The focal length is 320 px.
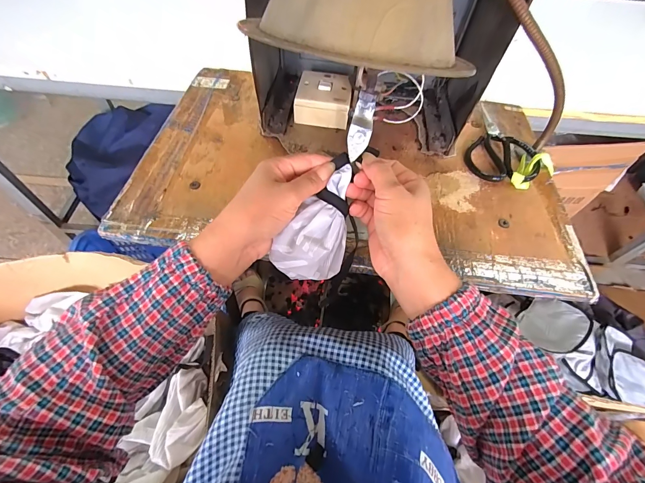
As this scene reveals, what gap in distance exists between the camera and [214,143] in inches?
19.00

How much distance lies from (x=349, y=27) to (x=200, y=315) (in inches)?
10.10

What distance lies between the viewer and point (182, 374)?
527 millimetres

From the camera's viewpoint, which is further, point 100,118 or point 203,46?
point 203,46

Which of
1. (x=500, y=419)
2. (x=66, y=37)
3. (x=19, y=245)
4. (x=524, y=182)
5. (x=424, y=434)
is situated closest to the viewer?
(x=500, y=419)

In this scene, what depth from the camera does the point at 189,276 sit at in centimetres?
25.3

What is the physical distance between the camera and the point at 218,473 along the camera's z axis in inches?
15.00

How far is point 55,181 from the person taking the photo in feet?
4.663

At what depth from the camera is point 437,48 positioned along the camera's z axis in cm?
24.9

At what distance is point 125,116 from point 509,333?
1.508m

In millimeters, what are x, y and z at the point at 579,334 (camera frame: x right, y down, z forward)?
(747, 270, 911)

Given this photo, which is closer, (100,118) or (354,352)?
(354,352)

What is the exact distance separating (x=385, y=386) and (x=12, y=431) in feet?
1.177

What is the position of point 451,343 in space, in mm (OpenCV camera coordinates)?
(101, 80, 246)

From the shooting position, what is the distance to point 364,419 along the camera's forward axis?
0.398m

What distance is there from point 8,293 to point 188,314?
659 millimetres

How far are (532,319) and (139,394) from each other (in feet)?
3.571

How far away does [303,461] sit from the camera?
400 mm

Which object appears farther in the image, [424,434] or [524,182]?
[524,182]

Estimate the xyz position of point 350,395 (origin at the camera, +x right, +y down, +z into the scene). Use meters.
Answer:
(0.037, 0.204, 0.415)

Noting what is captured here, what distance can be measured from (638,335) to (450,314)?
123.3cm

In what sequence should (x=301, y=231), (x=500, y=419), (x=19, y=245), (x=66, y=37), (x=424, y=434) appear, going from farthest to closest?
(x=19, y=245) → (x=66, y=37) → (x=424, y=434) → (x=301, y=231) → (x=500, y=419)

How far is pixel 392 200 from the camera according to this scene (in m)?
0.268
